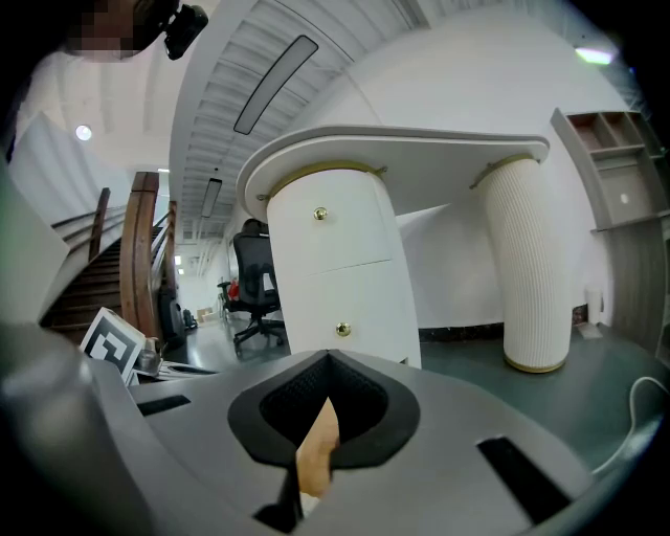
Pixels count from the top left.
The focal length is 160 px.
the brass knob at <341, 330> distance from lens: 10.8 in.
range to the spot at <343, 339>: 11.0 in.
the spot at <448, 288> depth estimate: 28.6 in.
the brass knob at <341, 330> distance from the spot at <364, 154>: 15.2 in.
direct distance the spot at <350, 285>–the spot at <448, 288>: 28.7 in.
